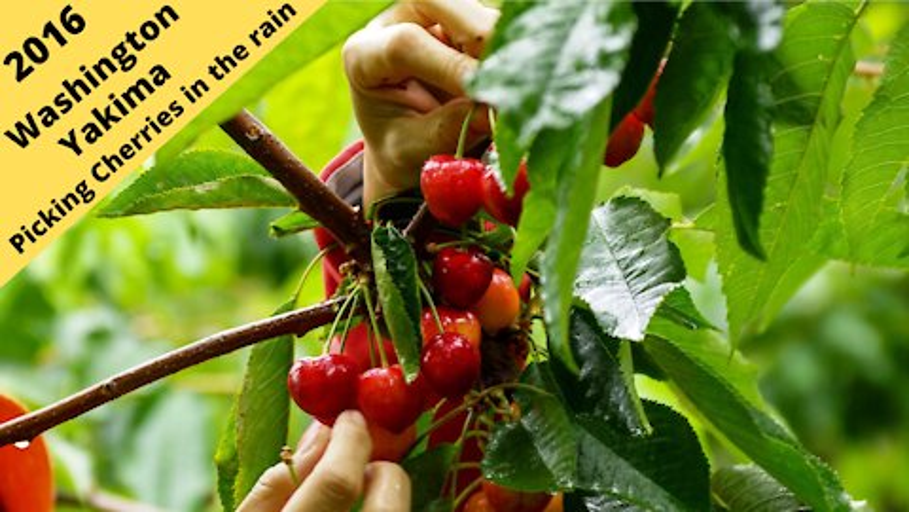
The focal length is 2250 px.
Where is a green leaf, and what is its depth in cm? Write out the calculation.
Pixel: (570, 226)
Endpoints: (552, 353), (601, 105)
Size in the image = √((601 − 552)² + (353 − 105)²) = 253 px
True size ≈ 7.4 cm
Depth = focal length × true size ÷ size in the image = 2250 × 7.4 ÷ 253 = 65.8 cm
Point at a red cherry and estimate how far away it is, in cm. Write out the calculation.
Pixel: (324, 385)
Endpoints: (288, 387), (355, 384)
Size in the image = √((355 − 288)² + (387 − 384)²) = 67 px
True size ≈ 2.5 cm
Depth = focal length × true size ÷ size in the image = 2250 × 2.5 ÷ 67 = 84.0 cm
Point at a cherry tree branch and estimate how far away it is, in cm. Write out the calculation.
Pixel: (302, 184)
Endpoints: (231, 118), (370, 256)
Size in the image = √((370 − 231)² + (256 − 118)²) = 196 px
True size ≈ 7.5 cm
Depth = focal length × true size ÷ size in the image = 2250 × 7.5 ÷ 196 = 86.1 cm
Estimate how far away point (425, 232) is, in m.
0.869
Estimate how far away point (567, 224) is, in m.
0.663
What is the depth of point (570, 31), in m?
0.649
